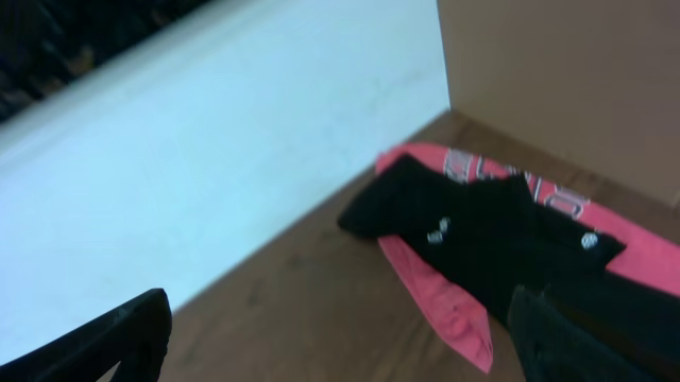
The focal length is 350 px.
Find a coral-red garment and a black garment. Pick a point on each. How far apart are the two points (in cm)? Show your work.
Coral-red garment: pixel (648, 261), depth ~ 41.8 cm
Black garment: pixel (499, 242), depth ~ 47.7 cm
Offset across the image ~ 15.6 cm
Depth offset = 47.7 - 41.8 = 5.9 cm
Total distance = sqrt(offset across the image**2 + depth offset**2) = sqrt(15.6**2 + 5.9**2) = 16.7 cm
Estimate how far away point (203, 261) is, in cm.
59.3
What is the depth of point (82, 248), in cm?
47.0
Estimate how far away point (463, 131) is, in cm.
69.1
